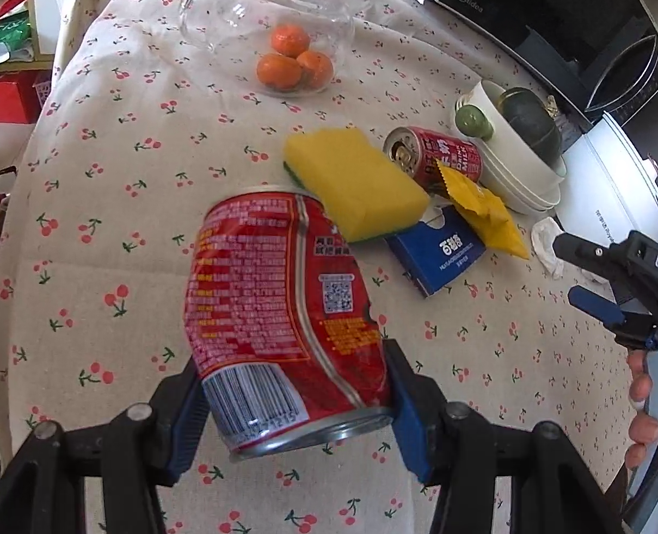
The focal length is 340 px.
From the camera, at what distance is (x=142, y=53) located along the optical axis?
0.702ft

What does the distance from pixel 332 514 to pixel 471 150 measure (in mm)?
295

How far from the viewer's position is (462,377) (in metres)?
0.221

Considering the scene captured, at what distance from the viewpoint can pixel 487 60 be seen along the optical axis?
37.0cm

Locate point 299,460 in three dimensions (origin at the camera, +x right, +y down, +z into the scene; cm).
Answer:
(-1.3, 10.0, 15.2)

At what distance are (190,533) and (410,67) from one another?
517 mm

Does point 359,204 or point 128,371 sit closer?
point 128,371

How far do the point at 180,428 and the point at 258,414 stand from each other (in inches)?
0.80

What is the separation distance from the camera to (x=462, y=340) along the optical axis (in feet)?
0.772

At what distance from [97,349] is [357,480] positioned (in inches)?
6.07

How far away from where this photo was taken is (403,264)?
0.743ft

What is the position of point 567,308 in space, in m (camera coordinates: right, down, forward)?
(0.292, 0.050, 0.329)

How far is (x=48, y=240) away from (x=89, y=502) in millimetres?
141

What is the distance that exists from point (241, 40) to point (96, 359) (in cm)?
26.5

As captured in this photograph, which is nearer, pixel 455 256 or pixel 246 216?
pixel 246 216

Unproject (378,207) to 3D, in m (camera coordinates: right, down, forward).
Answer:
(0.028, -0.033, 0.183)

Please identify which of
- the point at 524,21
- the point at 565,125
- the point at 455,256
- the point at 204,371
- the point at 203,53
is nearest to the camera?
the point at 204,371

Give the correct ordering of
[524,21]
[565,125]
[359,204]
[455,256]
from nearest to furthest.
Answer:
[359,204]
[455,256]
[524,21]
[565,125]

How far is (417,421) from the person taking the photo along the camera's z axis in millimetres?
77

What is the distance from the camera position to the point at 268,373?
0.082 meters

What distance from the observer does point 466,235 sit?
0.814ft

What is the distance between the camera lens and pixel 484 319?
0.256 meters

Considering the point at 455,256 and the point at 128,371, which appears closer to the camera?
the point at 128,371
